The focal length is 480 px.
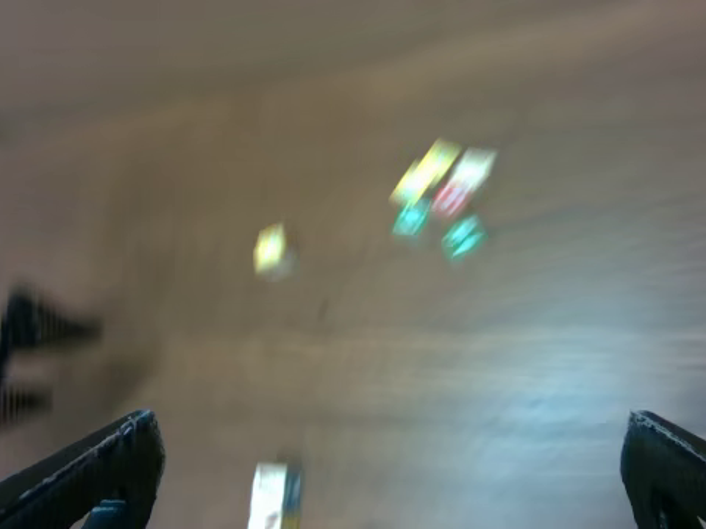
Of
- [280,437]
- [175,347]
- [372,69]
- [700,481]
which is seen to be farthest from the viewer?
[372,69]

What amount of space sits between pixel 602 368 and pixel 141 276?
518 mm

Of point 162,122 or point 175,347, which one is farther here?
point 162,122

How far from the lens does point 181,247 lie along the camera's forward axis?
0.594 metres

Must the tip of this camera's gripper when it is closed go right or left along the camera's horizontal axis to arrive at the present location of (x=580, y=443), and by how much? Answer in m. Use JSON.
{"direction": "right", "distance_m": 0.168}

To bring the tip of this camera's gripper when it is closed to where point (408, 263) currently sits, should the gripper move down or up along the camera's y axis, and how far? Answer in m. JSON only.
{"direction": "up", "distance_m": 0.035}

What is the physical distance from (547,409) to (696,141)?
10.65 inches

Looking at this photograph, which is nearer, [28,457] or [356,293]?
[356,293]

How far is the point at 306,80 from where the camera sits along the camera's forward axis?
0.617 m

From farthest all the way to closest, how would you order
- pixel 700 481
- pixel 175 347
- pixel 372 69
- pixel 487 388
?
pixel 372 69, pixel 175 347, pixel 487 388, pixel 700 481

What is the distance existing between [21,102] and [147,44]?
0.316 metres

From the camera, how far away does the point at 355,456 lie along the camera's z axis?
42.0 centimetres

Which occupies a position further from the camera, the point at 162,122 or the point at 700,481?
the point at 162,122

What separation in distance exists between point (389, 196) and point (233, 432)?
284 mm

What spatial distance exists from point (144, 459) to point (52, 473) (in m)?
0.024

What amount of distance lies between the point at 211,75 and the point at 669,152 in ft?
1.944

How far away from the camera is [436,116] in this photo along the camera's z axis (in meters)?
0.516

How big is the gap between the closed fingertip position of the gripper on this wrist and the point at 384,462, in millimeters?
342

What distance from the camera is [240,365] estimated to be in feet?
1.641

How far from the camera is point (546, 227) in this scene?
424 mm

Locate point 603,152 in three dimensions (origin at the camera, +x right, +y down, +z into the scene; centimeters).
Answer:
(23.5, -10.6, 42.8)

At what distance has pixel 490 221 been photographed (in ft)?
1.470

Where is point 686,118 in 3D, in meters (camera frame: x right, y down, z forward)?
(0.303, -0.133, 0.407)

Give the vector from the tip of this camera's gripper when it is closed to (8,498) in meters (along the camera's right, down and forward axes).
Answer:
(-0.051, -0.004, -0.030)

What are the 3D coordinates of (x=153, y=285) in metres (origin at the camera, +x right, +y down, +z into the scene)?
(-0.236, 0.025, 0.589)

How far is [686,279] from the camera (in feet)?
1.189

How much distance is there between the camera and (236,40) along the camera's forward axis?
0.630 metres
